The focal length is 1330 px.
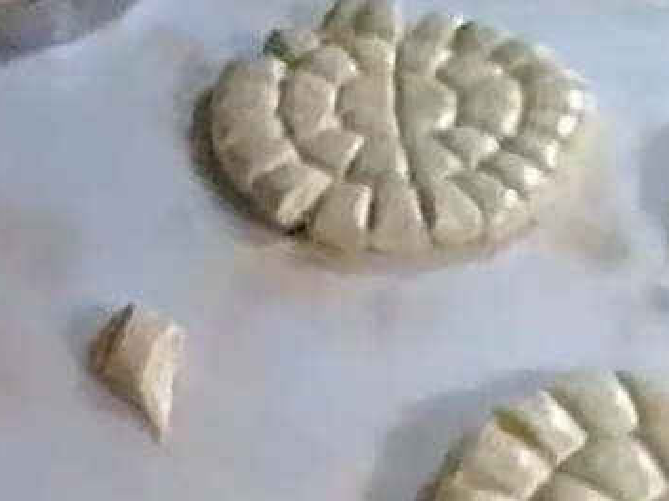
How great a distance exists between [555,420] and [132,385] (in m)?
0.24

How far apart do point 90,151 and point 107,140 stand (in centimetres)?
1.8

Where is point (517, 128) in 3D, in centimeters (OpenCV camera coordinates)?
(12.8, -8.8, 97.7)

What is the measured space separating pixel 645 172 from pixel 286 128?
245 mm

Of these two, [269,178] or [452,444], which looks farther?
[269,178]

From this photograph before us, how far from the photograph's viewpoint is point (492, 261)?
895mm

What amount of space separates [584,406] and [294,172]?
0.27 metres

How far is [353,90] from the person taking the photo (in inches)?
39.60

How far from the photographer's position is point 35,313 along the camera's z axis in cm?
85.1

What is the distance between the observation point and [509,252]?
90.3 cm

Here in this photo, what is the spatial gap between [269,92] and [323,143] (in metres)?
0.07

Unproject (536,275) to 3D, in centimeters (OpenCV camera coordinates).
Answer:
(12.7, 1.5, 89.1)

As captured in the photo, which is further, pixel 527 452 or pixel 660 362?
pixel 660 362

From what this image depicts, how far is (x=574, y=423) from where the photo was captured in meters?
0.76

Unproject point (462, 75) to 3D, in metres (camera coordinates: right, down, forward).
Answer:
(0.094, -0.133, 1.025)

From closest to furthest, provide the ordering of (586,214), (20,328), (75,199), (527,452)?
(527,452), (20,328), (586,214), (75,199)

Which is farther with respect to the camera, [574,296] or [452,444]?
[574,296]

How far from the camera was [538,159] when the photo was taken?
0.96 metres

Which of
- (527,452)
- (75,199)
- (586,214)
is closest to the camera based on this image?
(527,452)

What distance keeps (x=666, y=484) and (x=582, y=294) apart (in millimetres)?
176

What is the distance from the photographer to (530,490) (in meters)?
0.73

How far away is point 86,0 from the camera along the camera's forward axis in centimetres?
114.9

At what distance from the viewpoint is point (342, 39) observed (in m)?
1.07
